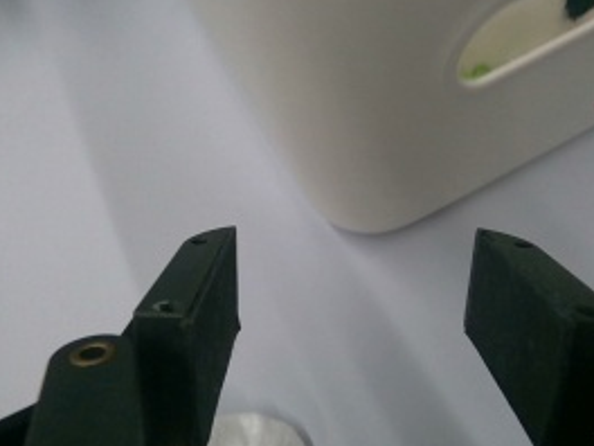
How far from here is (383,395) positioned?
0.184 meters

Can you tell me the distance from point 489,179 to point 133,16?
0.819ft

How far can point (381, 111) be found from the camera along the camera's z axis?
143 millimetres

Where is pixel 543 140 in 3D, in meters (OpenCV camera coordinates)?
(0.103, -0.034, 0.202)

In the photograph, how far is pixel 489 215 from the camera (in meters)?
0.210

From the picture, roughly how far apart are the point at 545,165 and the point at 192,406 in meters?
0.199

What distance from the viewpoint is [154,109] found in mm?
279

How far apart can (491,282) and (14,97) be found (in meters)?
0.315

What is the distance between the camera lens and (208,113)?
0.270 metres

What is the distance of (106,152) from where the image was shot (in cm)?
27.0

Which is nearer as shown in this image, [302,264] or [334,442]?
[334,442]

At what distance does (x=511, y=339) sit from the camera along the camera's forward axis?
0.083m

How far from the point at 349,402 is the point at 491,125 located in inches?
4.50

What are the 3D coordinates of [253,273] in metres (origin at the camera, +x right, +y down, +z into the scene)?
(-0.019, 0.023, 0.219)

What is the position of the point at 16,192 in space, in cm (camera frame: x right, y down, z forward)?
(-15.3, -1.7, 26.8)

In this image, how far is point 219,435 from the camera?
7.26 inches

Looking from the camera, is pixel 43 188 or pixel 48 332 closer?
pixel 48 332

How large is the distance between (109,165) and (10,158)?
0.214ft

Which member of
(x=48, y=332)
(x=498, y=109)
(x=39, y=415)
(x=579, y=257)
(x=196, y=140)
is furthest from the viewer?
(x=196, y=140)

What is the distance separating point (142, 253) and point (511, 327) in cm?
18.8

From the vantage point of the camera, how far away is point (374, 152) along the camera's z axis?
16.0cm

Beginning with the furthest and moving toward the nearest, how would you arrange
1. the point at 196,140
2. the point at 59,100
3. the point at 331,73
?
the point at 59,100 > the point at 196,140 > the point at 331,73

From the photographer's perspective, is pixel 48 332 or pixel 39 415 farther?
pixel 48 332
